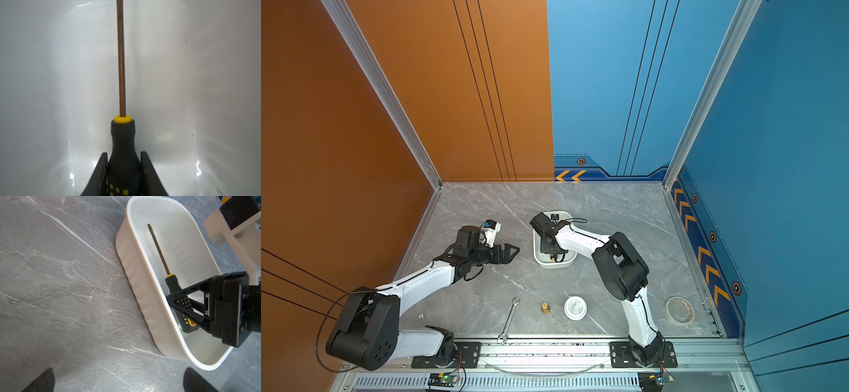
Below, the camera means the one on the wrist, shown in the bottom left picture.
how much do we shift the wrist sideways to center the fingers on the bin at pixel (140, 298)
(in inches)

The TCP must translate sideways to align with the bin at pixel (140, 298), by 1.2 inches to the right.

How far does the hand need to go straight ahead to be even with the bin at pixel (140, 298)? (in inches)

The along-axis distance from the fingertips to the bin at pixel (140, 298) works out to 4.8 inches.

